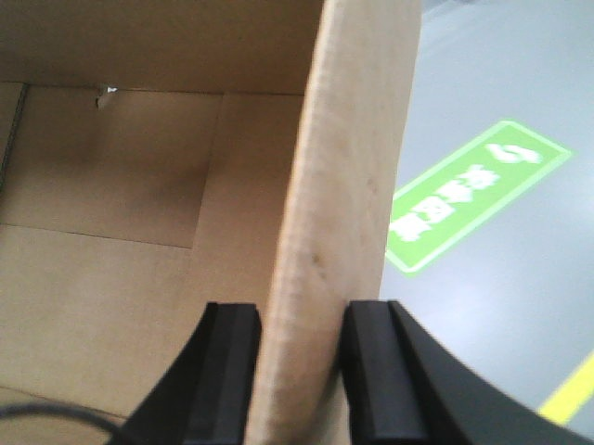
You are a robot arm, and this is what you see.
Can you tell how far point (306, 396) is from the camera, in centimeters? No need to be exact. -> 9 cm
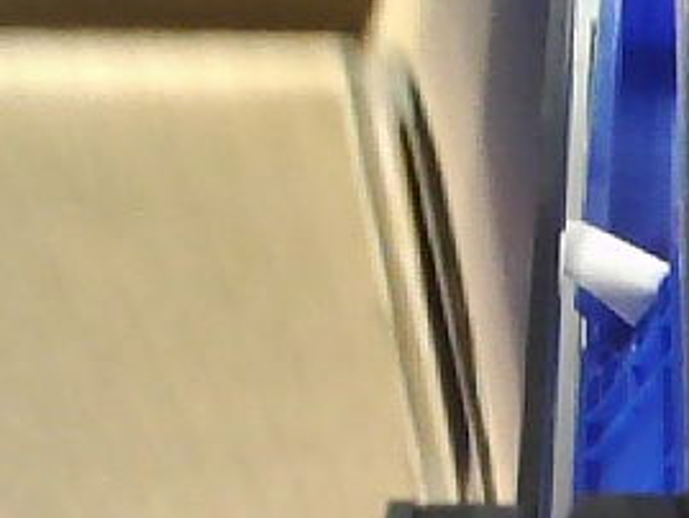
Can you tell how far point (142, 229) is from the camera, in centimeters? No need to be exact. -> 19 cm
